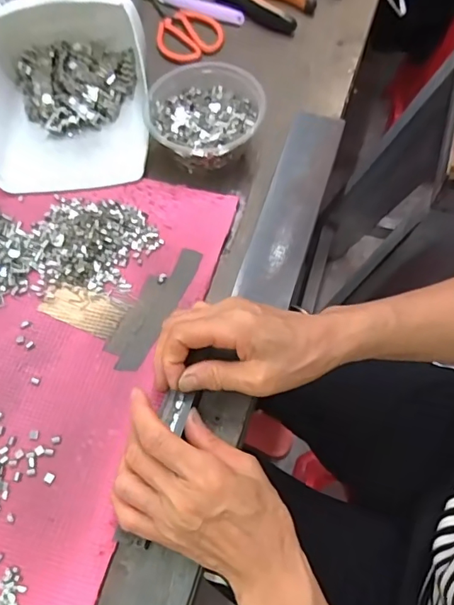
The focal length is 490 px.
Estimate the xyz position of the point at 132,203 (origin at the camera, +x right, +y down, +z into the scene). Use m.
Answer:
(-0.088, -0.090, 0.463)

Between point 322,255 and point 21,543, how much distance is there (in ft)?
3.168

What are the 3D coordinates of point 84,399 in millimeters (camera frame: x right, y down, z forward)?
(-113, 77, 373)

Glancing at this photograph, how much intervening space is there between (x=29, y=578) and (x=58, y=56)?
0.481 meters

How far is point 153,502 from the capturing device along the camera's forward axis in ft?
0.981

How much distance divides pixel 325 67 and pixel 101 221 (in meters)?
0.300

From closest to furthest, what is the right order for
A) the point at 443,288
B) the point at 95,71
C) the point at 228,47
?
the point at 443,288, the point at 95,71, the point at 228,47

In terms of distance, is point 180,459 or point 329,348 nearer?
point 180,459

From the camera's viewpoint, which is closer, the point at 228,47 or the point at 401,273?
the point at 228,47

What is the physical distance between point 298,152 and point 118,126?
0.593ft

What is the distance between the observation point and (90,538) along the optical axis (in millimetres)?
323

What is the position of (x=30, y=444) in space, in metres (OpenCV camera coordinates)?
(-0.150, 0.108, 0.353)

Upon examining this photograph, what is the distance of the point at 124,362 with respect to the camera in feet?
1.273

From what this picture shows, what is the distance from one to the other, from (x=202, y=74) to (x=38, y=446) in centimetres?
36.8

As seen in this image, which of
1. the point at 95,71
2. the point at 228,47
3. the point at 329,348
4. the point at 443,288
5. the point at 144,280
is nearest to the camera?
the point at 329,348

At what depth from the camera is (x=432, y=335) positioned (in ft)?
1.185

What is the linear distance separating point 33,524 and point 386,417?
38.4 centimetres

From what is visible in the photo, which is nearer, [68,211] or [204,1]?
[68,211]

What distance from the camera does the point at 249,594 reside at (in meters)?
0.293

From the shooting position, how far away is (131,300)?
0.415 metres

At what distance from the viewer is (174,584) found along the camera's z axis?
12.67 inches

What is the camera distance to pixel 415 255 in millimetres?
650

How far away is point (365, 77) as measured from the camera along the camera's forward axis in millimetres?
1612
